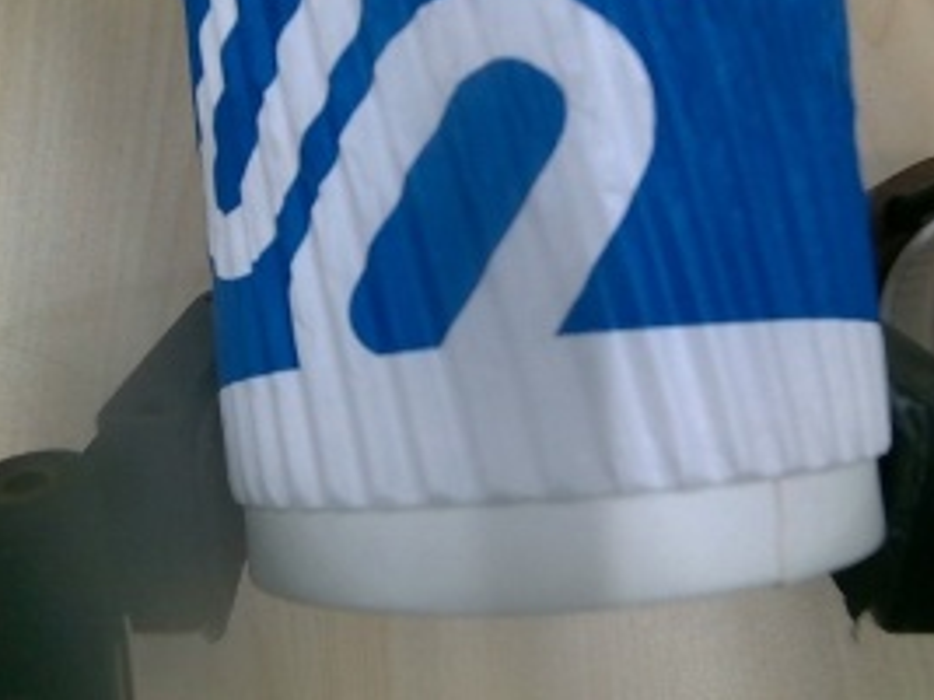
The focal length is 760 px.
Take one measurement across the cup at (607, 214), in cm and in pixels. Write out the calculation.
Actual size ≈ 5.3 cm
Endpoints: (213, 250), (861, 192)
Apparent size = √((861 − 213)² + (250 − 192)²) = 651 px
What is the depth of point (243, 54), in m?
0.059
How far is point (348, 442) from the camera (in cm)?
5.9
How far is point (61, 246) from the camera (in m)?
0.167
